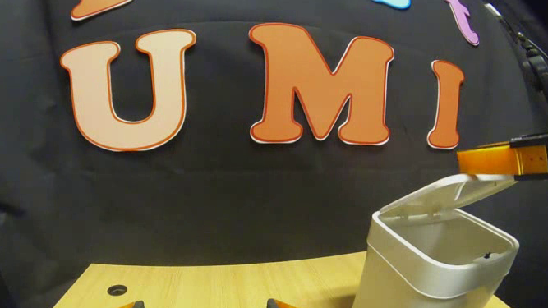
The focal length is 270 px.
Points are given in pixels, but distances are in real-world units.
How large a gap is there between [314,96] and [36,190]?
2.268 ft

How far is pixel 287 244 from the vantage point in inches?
26.29

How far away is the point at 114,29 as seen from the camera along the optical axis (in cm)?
44.8

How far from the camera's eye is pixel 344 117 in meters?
0.612

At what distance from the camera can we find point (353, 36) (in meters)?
0.570

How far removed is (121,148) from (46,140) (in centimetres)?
19.8

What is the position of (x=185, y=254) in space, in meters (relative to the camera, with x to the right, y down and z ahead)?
(-0.224, 0.297, 0.610)

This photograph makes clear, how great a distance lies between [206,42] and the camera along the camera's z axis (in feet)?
1.652

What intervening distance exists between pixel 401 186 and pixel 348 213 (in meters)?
0.181

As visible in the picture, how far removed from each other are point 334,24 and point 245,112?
1.110ft

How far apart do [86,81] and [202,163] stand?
13.49 inches

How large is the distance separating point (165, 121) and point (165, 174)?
13.8 centimetres

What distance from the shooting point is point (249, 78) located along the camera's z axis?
1.779 feet

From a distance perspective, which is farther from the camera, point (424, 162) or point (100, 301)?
point (424, 162)

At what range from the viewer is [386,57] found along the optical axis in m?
0.596

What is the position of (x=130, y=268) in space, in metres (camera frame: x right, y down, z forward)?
(-0.389, 0.363, 0.584)

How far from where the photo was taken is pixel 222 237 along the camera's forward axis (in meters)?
0.620

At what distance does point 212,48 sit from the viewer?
510mm

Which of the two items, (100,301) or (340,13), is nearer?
(100,301)

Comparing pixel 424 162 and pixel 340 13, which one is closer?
pixel 340 13

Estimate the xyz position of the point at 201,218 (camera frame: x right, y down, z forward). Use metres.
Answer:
(-0.171, 0.174, 0.595)
